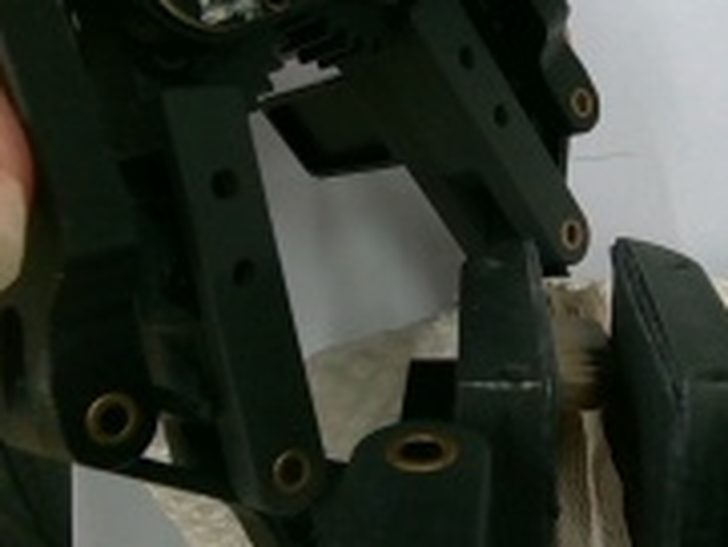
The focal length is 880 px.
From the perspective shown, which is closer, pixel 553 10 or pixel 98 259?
pixel 98 259

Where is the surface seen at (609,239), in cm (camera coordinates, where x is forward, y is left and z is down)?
(18.3, -5.3, -0.7)

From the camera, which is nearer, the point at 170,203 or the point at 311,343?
the point at 170,203

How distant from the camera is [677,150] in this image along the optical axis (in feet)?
0.615

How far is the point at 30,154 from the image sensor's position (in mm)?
80

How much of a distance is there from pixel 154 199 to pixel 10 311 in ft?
0.055

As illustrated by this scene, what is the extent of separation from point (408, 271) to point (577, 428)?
0.259 feet

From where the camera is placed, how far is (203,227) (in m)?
0.087

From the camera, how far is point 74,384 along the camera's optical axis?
86 millimetres

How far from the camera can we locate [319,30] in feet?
0.339

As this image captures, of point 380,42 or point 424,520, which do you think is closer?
point 424,520

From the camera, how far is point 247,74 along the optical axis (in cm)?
9.8

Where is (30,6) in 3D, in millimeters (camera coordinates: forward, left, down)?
(80, 28, -23)

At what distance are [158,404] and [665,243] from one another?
0.125 metres

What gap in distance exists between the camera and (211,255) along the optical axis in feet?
0.288

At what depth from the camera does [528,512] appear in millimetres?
91

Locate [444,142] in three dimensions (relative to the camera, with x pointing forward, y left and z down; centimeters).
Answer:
(13.2, -1.2, -2.0)

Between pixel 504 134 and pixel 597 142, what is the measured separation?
6.9cm

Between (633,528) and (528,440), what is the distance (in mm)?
21

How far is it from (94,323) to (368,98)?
63 millimetres

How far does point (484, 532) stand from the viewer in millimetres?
72

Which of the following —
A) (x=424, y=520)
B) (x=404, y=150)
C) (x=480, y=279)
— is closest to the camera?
(x=424, y=520)

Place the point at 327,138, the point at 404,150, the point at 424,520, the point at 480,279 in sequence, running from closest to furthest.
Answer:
the point at 424,520 < the point at 480,279 < the point at 404,150 < the point at 327,138
